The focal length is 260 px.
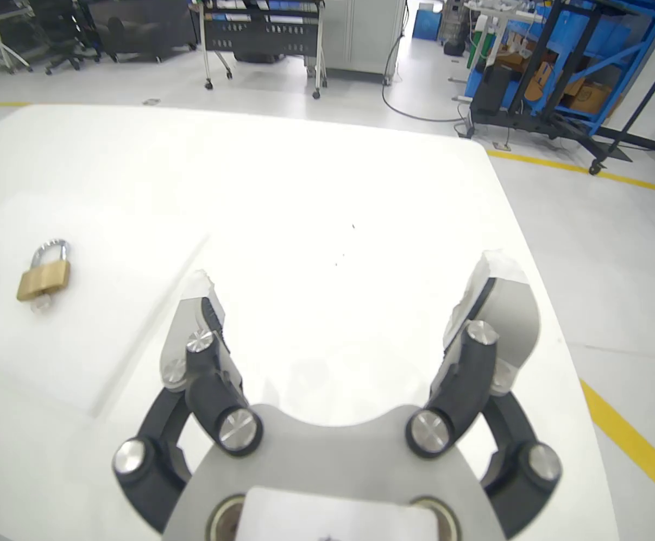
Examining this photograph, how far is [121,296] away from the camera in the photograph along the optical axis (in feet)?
0.815

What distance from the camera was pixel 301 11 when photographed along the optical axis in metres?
1.890

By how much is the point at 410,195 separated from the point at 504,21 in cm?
262.7

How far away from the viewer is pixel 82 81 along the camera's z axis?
261.9 centimetres

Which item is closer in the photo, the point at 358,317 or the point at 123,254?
the point at 358,317

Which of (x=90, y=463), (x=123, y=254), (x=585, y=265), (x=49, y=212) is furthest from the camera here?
(x=585, y=265)

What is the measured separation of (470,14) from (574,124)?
288.6 cm

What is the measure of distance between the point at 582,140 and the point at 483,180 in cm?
207.4

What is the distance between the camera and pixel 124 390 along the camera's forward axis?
20.3 centimetres

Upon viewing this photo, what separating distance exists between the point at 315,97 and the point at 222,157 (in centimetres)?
233.5

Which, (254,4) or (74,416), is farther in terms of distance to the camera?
(254,4)

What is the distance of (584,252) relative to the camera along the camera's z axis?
46.19 inches

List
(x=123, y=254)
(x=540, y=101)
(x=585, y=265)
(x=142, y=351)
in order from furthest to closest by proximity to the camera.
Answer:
(x=540, y=101), (x=585, y=265), (x=123, y=254), (x=142, y=351)

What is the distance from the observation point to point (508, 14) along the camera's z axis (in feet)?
5.540

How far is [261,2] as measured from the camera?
1.902m

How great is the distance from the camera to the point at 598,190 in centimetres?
150.3

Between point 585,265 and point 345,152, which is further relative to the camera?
point 585,265

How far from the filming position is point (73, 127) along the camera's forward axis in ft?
1.450

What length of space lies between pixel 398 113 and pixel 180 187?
2.293 metres

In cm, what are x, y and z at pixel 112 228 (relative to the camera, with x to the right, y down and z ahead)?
(-25.9, -5.1, 29.9)

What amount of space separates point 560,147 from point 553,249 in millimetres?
1271

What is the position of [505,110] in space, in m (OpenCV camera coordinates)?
(1.340, -1.197, 1.800)

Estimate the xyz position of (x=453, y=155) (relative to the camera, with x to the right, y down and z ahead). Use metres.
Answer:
(0.213, -0.192, 0.416)
